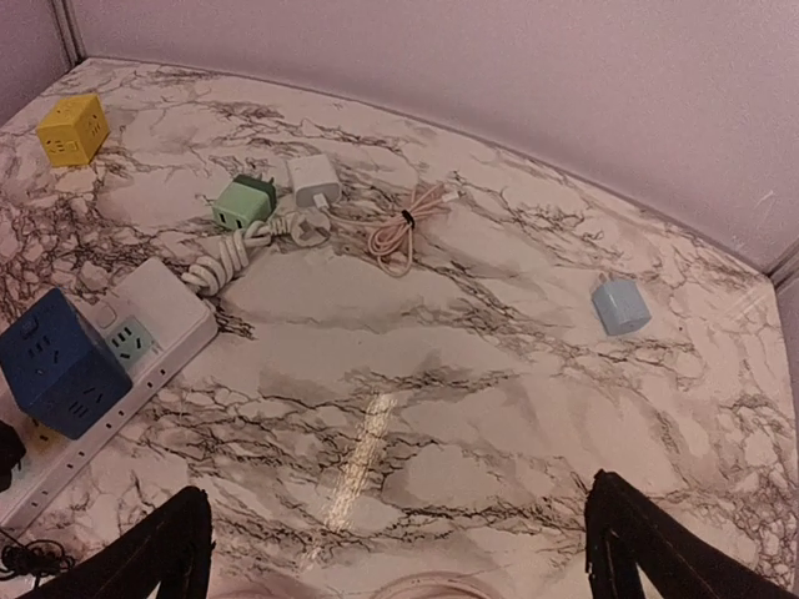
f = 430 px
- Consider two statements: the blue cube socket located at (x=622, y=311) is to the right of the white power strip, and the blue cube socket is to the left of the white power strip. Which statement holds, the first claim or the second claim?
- the first claim
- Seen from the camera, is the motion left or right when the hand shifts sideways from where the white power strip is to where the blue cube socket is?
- right
